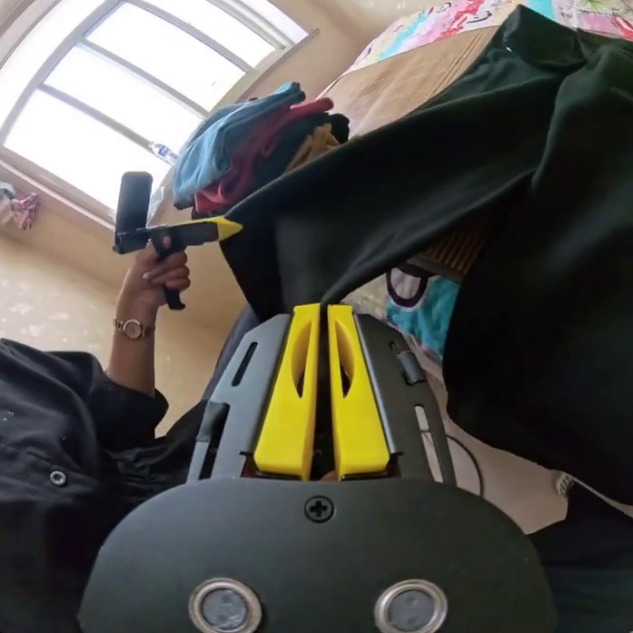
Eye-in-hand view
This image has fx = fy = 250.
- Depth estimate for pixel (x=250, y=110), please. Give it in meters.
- 0.351 m.
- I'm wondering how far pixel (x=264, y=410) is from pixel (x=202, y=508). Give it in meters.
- 0.033 m.
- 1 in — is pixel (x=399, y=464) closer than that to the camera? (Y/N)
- N.
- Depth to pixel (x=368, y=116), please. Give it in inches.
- 19.6 in.
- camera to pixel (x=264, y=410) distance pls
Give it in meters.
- 0.072 m.
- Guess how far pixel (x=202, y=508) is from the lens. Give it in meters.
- 0.043 m.
